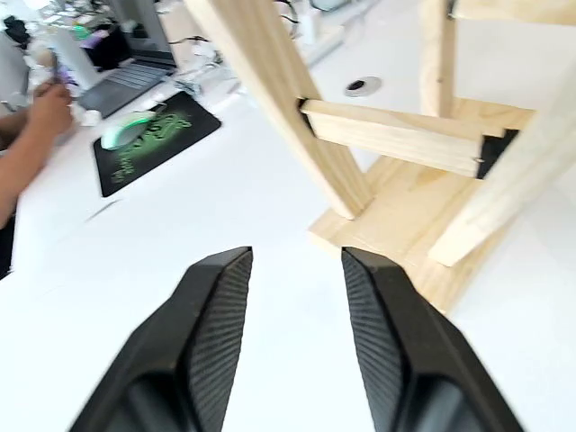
The depth of point x=138, y=284 exceeds that of point x=388, y=289 by 250 mm.
From where the picture was taken, point x=91, y=278 is about 347 mm away.
The distance of point x=349, y=296 from point x=138, y=284 is about 301 mm.
